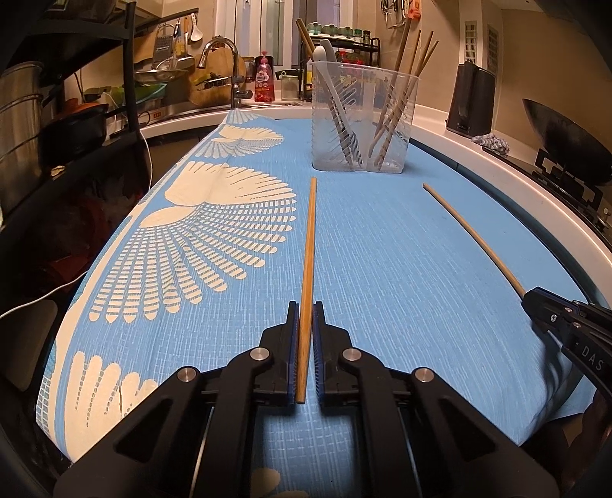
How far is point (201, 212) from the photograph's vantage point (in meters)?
0.211

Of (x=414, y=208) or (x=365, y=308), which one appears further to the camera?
(x=414, y=208)

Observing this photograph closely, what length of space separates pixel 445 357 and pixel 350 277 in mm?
82

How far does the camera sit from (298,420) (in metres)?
0.083

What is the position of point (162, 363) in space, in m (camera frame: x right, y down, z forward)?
(-0.076, 0.060, 0.097)

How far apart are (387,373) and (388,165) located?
12.71 inches

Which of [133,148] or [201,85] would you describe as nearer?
[133,148]

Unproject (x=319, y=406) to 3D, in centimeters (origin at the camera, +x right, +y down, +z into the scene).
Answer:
(0.6, 7.1, 8.9)

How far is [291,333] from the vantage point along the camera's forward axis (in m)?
0.096

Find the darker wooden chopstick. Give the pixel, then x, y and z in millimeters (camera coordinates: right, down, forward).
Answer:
(308, 268), at (1, 13, 162)

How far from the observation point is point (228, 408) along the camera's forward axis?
52 mm

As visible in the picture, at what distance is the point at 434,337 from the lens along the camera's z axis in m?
0.116

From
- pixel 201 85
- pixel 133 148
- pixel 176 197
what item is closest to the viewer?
pixel 176 197

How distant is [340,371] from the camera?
7.3 centimetres

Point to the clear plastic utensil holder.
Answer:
[361,115]

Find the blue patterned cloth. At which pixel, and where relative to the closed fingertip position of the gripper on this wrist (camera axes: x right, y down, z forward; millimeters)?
(401, 245), offset (79, -38, 54)

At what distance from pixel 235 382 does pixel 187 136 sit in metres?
0.798

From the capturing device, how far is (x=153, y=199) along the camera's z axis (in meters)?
0.219

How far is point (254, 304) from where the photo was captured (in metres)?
0.136

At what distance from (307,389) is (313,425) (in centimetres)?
1.9
